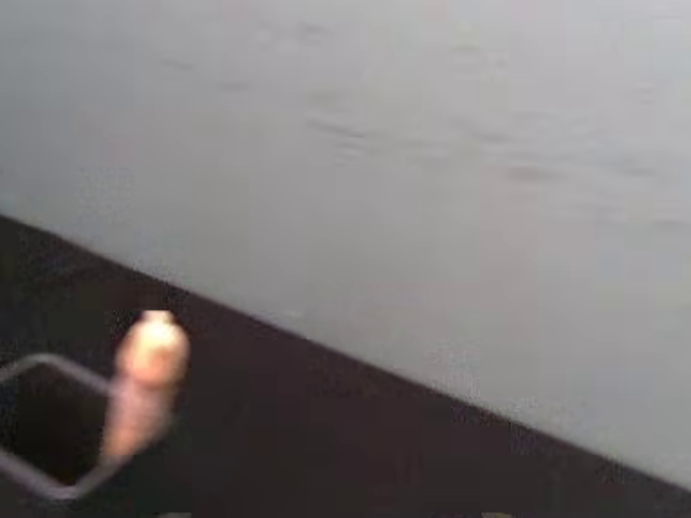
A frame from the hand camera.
Comparing the surface at <186, 287> with the surface at <542, 64>, the object at greater depth is the surface at <186, 287>.
From the lens, the surface at <206, 204> is about fifty-five centimetres away.
From where the picture was taken, the surface at <632, 304> is about forty-four centimetres away.
